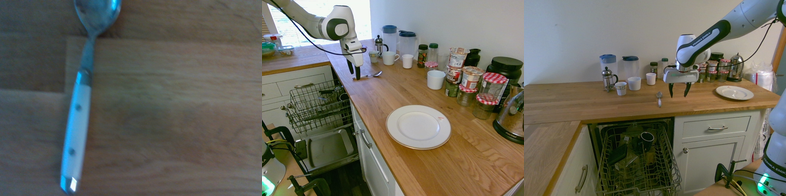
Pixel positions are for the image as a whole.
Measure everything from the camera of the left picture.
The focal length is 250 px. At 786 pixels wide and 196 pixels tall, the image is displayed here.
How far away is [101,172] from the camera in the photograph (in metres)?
0.241

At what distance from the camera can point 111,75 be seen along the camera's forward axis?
0.252 meters

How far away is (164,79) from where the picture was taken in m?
0.251

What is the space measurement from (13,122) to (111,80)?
0.104 meters

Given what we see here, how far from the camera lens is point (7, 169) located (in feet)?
0.786

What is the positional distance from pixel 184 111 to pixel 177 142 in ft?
0.102

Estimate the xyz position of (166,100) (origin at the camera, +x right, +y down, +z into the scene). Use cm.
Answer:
(3.5, 0.2, 24.9)

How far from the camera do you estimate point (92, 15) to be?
0.242m

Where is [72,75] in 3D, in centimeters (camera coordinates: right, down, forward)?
(-5.8, -2.3, 24.9)

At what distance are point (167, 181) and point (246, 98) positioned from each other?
113 mm

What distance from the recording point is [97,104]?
9.80 inches

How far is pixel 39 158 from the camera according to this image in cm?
24.0

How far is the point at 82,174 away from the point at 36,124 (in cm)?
6.7

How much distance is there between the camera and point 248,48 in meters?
0.255
